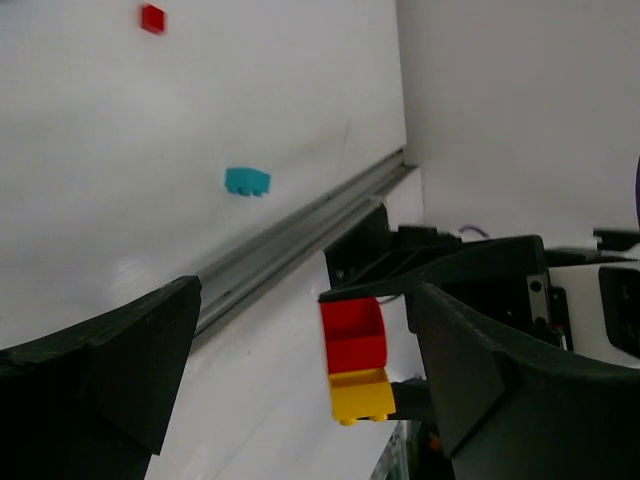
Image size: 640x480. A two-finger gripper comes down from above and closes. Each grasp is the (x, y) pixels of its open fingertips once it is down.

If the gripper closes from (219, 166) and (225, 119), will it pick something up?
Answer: No

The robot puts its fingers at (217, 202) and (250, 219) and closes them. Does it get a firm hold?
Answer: No

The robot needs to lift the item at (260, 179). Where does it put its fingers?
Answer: [[237, 205], [244, 161]]

